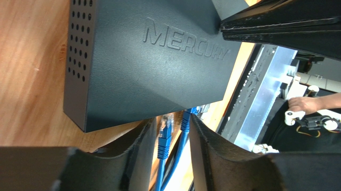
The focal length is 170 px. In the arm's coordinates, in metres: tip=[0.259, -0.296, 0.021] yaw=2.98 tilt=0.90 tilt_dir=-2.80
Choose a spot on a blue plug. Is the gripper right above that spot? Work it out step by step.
Blue plug: at (164, 137)
Going straight down, the gripper lands at: (171, 119)
Offset right in the image ≈ -0.002 m
Offset up in the image ≈ -0.023 m
Image right, in the arm's axes = (cos(yaw), sin(yaw)) = (cos(2.98), sin(2.98)) = (-0.987, 0.161)
Image up, in the arm's axes = (-sin(yaw), cos(yaw)) = (-0.161, -0.987)
Move = offset right * image right + offset up * image up = -0.002 * (-0.987, 0.161) + (-0.023) * (-0.161, -0.987) = (0.006, 0.022) m
Goal = tip + move = (0.259, -0.296) + (0.006, 0.022) = (0.265, -0.274) m
Distance to move = sqrt(0.006^2 + 0.022^2) = 0.023 m
Lined up (within 0.02 m)? 0.023 >= 0.02, so no
